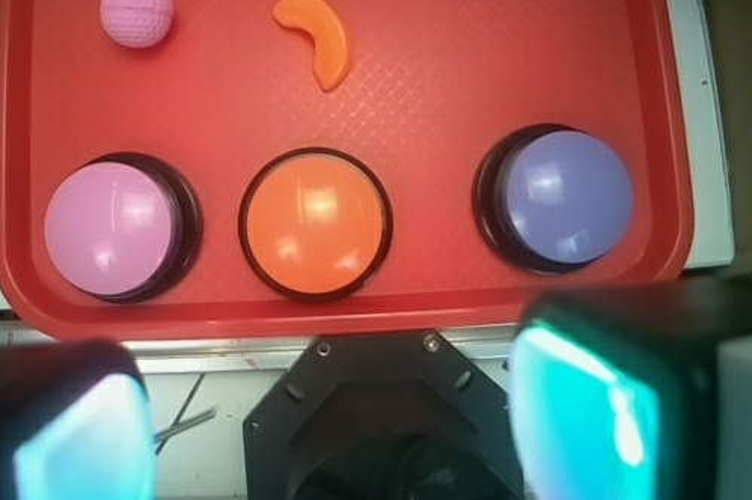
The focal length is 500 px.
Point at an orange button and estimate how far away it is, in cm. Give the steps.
Pixel: (315, 222)
Edge pixels: (238, 222), (389, 222)
Span in the image = 389 − 238 = 151 px
Actual span ≈ 8.0 cm
Depth = focal length × actual span ÷ span in the image = 500 × 8.0 ÷ 151 = 26.5 cm
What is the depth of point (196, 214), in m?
0.286
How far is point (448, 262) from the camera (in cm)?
29.1
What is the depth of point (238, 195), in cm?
29.4
